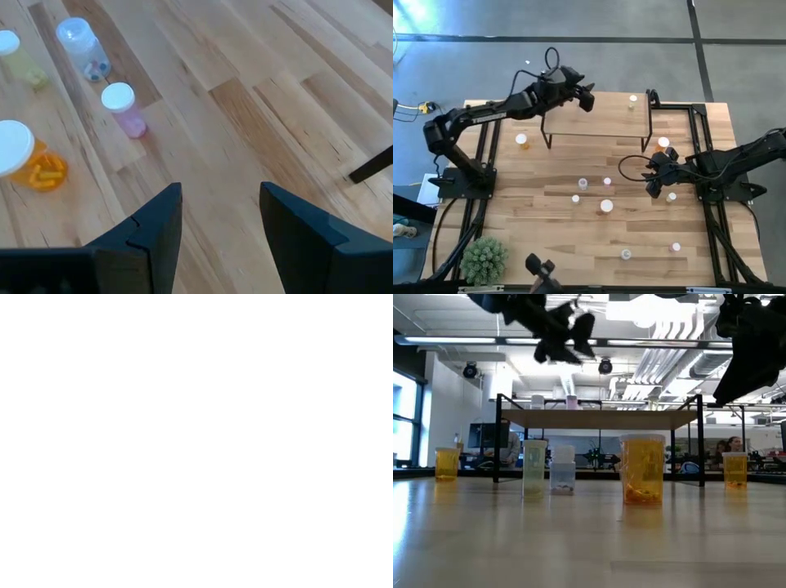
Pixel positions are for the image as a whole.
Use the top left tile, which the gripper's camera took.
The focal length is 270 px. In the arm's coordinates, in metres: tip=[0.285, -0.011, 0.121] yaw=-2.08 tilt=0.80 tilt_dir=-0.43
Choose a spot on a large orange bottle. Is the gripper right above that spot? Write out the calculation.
Large orange bottle: at (16, 159)
Going straight down, the gripper lands at: (223, 234)
Gap right in the image ≈ -0.152 m
Gap up in the image ≈ 0.045 m
Image right, in the arm's axes = (cos(yaw), sin(yaw)) = (cos(-2.08), sin(-2.08)) = (-0.487, -0.873)
Image up, in the arm's axes = (-sin(yaw), cos(yaw)) = (0.873, -0.487)
Move = gap right · image right + gap up · image up = -0.152 · (-0.487, -0.873) + 0.045 · (0.873, -0.487) = (0.113, 0.111) m
Target = tip + move = (0.285, -0.011) + (0.113, 0.111) = (0.398, 0.100) m
Length of the move = √(0.113² + 0.111²) = 0.158 m
Lined up (within 0.02 m)? 0.158 ≥ 0.02, so no
